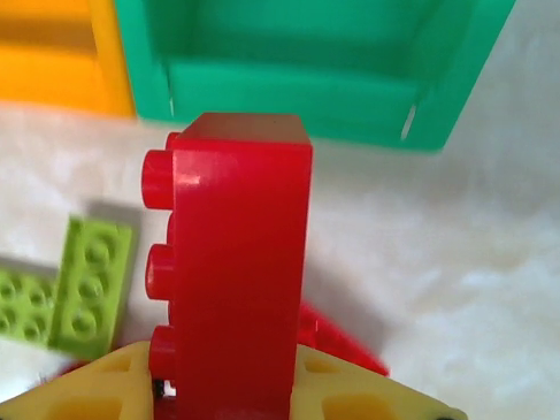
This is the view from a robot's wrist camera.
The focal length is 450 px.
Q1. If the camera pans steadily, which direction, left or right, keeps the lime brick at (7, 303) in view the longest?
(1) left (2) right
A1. (1) left

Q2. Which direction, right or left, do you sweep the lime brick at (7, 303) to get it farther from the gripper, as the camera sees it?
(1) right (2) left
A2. (2) left

